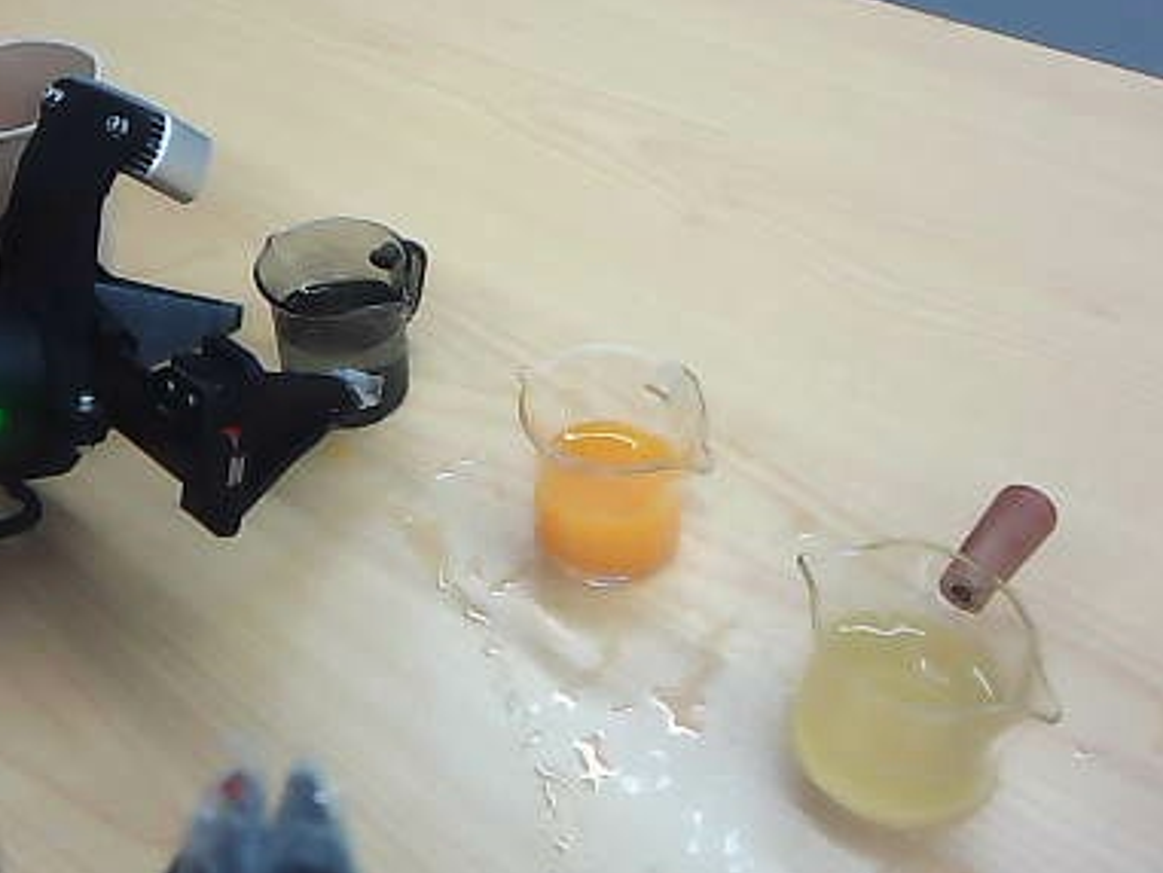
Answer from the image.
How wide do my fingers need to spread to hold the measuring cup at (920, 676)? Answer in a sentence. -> The width of the measuring cup at (920, 676) is 0.077 m.
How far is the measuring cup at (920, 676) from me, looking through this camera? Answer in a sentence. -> Relative to the camera, the measuring cup at (920, 676) sits at a depth of 0.419 m.
